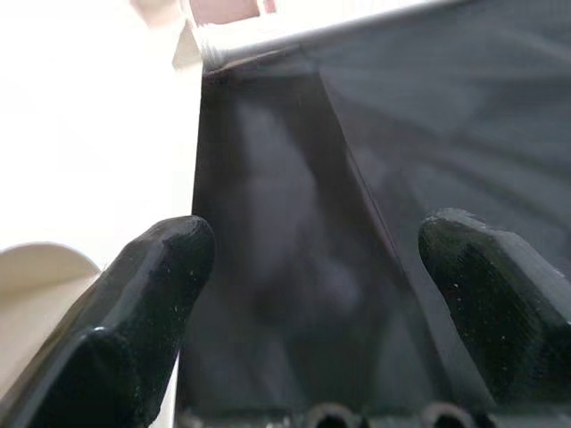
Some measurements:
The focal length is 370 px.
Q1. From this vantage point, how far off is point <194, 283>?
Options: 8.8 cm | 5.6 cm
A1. 8.8 cm

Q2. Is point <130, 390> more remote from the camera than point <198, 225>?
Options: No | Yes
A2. No

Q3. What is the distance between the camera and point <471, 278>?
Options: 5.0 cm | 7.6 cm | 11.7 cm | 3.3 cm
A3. 7.6 cm

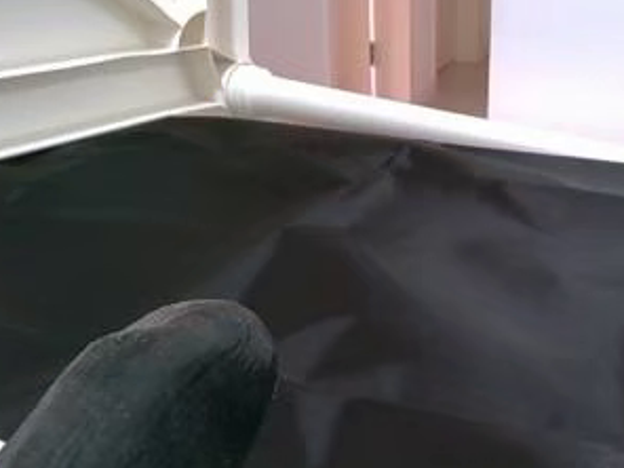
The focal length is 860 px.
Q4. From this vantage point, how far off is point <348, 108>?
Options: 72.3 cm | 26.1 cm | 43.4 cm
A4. 72.3 cm

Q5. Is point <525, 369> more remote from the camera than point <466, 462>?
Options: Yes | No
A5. Yes

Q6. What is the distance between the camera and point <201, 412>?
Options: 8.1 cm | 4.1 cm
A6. 8.1 cm

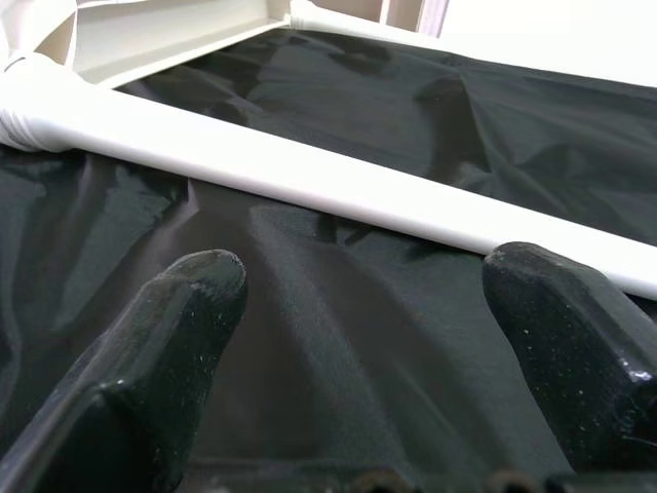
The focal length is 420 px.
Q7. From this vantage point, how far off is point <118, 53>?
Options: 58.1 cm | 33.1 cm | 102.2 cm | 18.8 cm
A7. 33.1 cm

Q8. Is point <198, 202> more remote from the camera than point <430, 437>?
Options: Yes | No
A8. Yes

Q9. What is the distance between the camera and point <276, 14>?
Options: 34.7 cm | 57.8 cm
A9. 57.8 cm

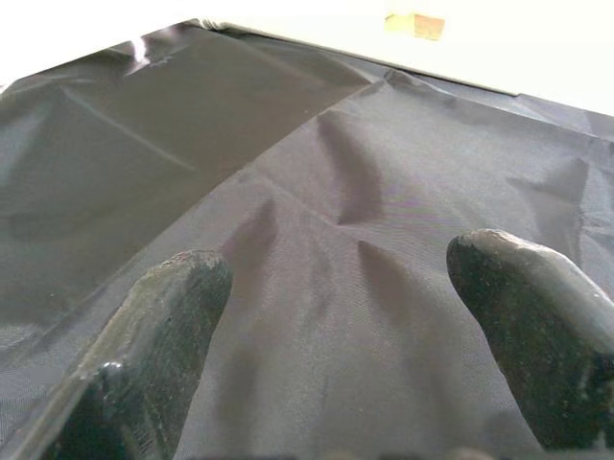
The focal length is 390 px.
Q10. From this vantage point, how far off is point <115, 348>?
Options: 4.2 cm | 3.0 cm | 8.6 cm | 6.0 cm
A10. 6.0 cm

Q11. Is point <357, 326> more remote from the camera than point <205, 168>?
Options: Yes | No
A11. No

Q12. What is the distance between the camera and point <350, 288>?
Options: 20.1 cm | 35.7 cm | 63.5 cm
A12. 20.1 cm

